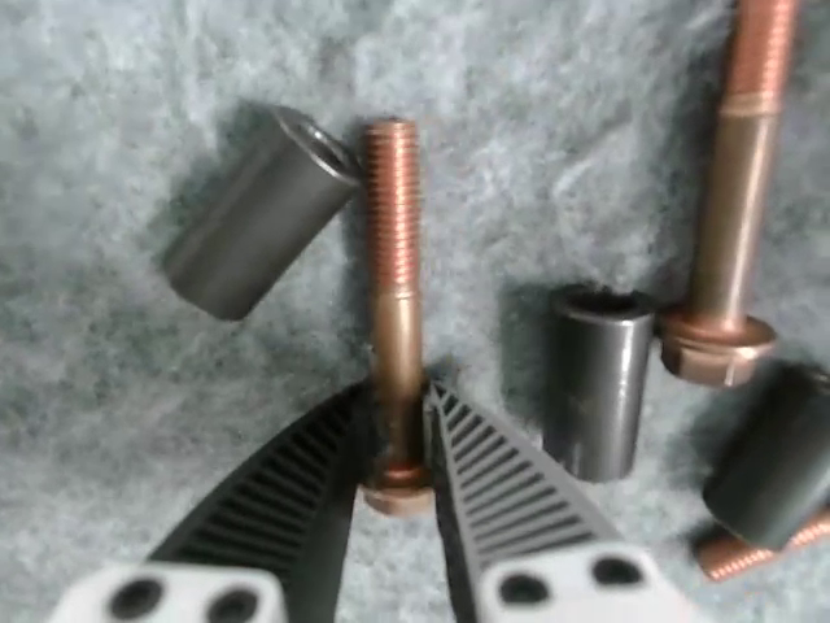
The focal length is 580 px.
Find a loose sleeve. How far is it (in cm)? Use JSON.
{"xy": [257, 214], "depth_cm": 9.2}
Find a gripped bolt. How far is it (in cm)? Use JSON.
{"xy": [391, 260], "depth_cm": 10.0}
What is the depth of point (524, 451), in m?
0.097
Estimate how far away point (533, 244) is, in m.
0.105
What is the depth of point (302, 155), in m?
0.087
